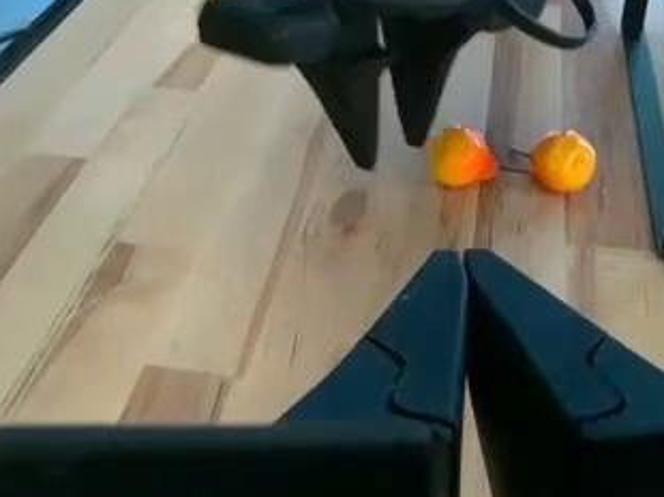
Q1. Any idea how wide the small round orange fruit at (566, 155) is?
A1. 32 millimetres.

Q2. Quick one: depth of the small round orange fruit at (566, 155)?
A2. 349 millimetres.

